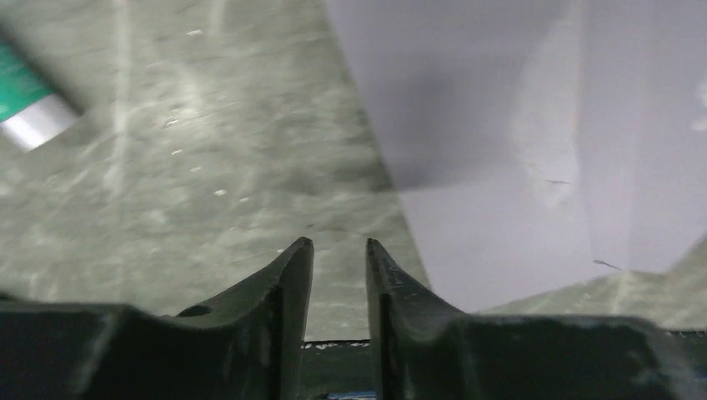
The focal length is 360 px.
Prompt: In this wrist-cam shot, is the green-and-white glue stick on the left or the right side of the fingers?
Response: left

Prompt: How much does the wrist need to advance for the fingertips to be even with the green-and-white glue stick?
Response: 2.1 cm

Prompt: How far into the scene is the green label, counting from the camera?
Response: 12.2 cm

